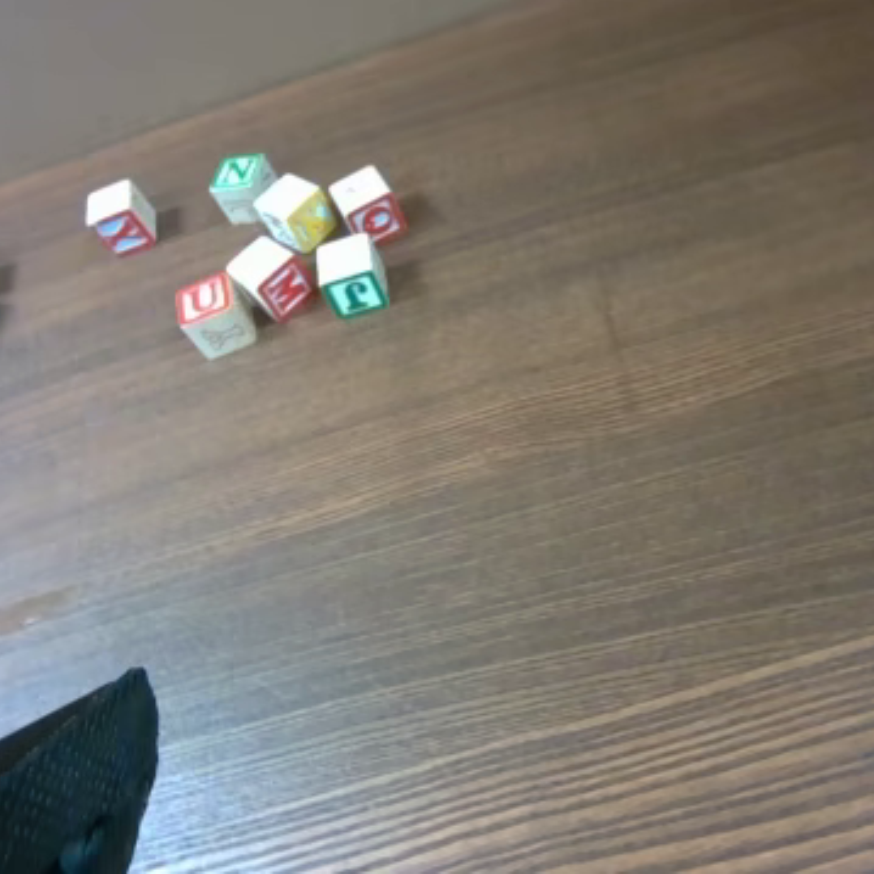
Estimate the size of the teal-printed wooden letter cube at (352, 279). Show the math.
Actual span ≈ 4.1 cm
Edges: (339, 239), (364, 313)
Span in pixels = sqrt((364 - 339)^2 + (313 - 239)^2) = 78 px
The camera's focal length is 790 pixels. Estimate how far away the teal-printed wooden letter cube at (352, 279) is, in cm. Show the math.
Depth = focal length * actual span / span in pixels = 790 * 4.1 / 78 = 41.5 cm
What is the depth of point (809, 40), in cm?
48.6
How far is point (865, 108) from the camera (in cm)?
44.5
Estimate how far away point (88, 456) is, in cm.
42.4
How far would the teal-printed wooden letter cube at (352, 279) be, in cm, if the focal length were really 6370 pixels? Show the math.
Depth = focal length * actual span / span in pixels = 6370 * 4.1 / 78 = 334.8 cm
